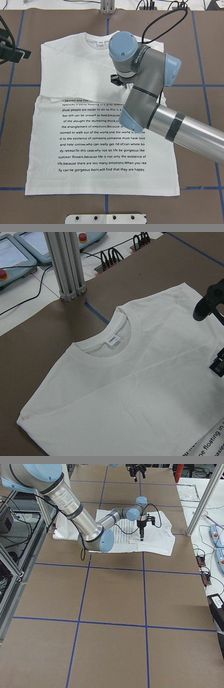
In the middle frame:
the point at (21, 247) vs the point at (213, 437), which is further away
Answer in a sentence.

From the camera's viewpoint, the farther of the point at (21, 247) and the point at (213, 437) is the point at (21, 247).

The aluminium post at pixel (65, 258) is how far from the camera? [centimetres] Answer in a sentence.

The aluminium post at pixel (65, 258) has a depth from the camera of 56.5 cm.

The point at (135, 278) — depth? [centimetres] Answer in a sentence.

The camera sees the point at (135, 278) at a depth of 70.6 cm.

